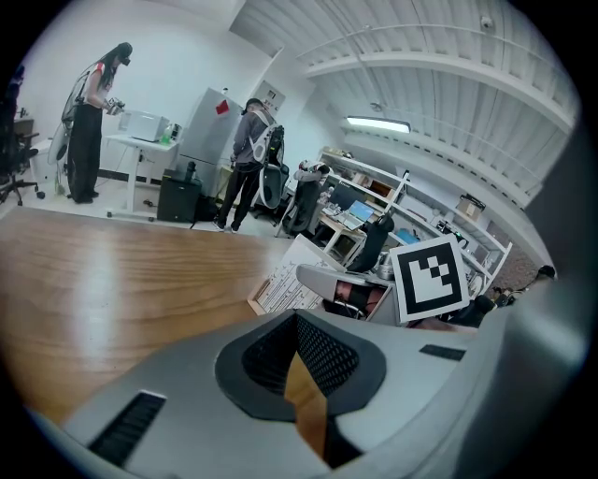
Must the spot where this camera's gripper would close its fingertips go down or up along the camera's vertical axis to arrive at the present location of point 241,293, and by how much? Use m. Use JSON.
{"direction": "down", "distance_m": 0.057}

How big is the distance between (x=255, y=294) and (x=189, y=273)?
0.130 meters

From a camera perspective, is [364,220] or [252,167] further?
[364,220]

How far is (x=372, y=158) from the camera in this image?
10.381ft

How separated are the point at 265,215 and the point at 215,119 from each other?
194.8 centimetres

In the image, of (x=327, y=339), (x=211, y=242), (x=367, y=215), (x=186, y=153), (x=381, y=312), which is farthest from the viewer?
(x=367, y=215)

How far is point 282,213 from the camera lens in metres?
3.009

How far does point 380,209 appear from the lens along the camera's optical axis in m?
2.130

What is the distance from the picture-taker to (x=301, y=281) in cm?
18.6

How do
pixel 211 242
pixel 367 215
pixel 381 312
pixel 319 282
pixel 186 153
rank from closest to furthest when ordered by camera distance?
pixel 381 312, pixel 319 282, pixel 211 242, pixel 186 153, pixel 367 215

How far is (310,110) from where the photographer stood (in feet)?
7.589

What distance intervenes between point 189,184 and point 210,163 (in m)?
0.542

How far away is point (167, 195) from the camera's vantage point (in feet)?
3.543

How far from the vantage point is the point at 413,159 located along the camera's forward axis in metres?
2.213

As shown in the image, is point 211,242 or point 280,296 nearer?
point 280,296

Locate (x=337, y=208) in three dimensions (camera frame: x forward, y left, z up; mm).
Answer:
(2267, -695, 458)

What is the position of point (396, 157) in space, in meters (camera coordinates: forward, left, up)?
(2.453, -2.194, 1.703)

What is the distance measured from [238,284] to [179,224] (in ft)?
5.181

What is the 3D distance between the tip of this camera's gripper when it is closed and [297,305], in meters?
0.103

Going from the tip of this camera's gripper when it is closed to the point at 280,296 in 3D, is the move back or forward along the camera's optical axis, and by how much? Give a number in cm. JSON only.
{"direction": "forward", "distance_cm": 10.4}

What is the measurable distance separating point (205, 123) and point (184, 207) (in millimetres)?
996

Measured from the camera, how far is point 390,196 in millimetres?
2003

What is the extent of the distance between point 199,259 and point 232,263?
7.3cm

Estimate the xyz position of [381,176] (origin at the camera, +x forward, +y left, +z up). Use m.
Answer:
(2.272, -1.594, 1.105)

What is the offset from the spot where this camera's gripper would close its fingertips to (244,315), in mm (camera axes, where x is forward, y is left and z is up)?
(100, 95, -82)

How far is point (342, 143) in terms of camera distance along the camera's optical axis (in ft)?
11.116

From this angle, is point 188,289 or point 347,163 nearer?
point 188,289
